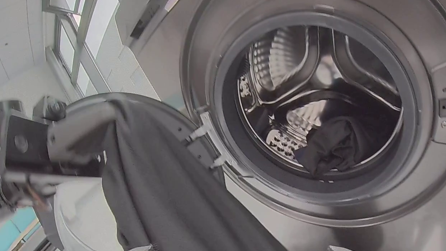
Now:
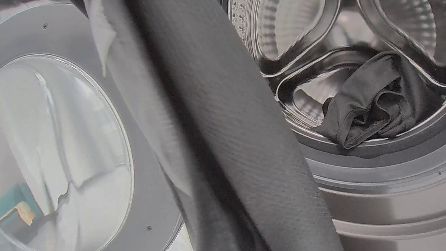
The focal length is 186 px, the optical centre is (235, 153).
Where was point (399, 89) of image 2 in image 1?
[349, 141]
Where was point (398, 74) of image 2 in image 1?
[349, 132]
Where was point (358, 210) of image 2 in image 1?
[321, 211]
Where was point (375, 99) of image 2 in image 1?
[332, 150]
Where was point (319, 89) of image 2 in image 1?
[306, 113]
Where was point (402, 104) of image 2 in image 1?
[349, 152]
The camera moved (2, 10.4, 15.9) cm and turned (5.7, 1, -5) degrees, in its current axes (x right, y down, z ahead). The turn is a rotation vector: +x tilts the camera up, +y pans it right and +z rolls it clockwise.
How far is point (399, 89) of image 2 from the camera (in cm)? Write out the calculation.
In image 1: (349, 141)
Lens distortion: too large to triangulate
Depth by eye ≈ 16.8 cm
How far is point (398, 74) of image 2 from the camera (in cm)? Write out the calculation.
In image 1: (349, 132)
Lens distortion: too large to triangulate
Depth by eye ≈ 16.4 cm
